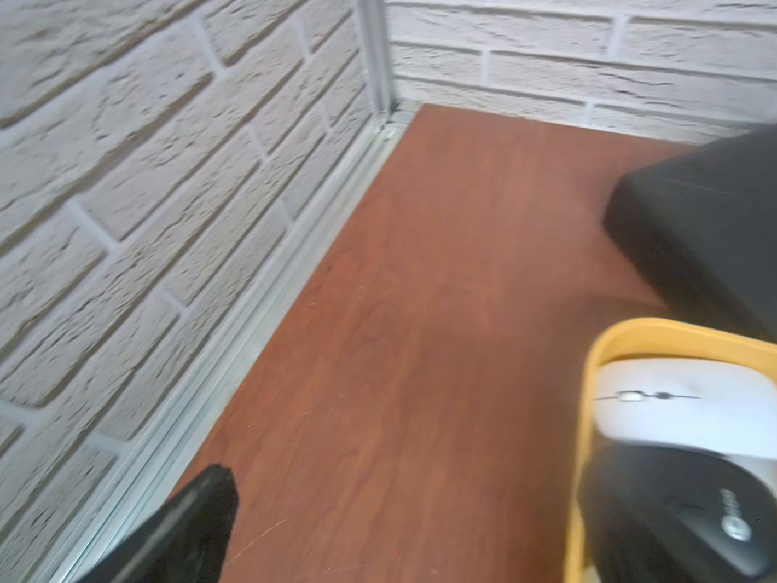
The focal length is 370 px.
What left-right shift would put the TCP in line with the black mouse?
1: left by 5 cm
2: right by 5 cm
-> 2
